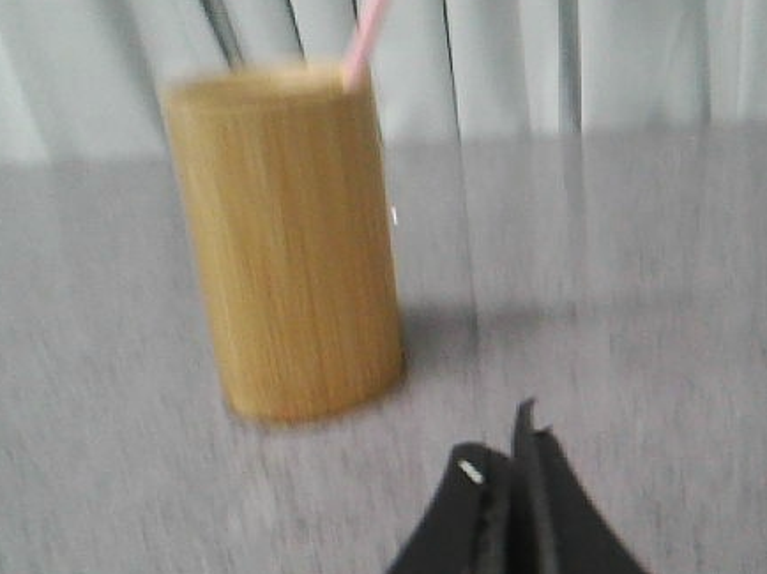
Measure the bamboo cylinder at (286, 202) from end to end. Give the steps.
Physical span ≈ 15.1 cm
Edge pixels: (263, 70), (324, 414)
Span in pixels = √((324 - 263)² + (414 - 70)²) = 349 px
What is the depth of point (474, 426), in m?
0.35
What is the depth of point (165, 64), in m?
0.76
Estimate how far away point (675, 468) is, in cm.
31.3
